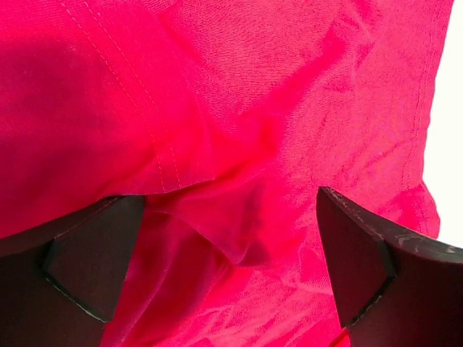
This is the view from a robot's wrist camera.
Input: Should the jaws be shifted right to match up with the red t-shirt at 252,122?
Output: yes
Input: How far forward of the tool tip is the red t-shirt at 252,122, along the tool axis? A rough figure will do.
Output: 4 centimetres
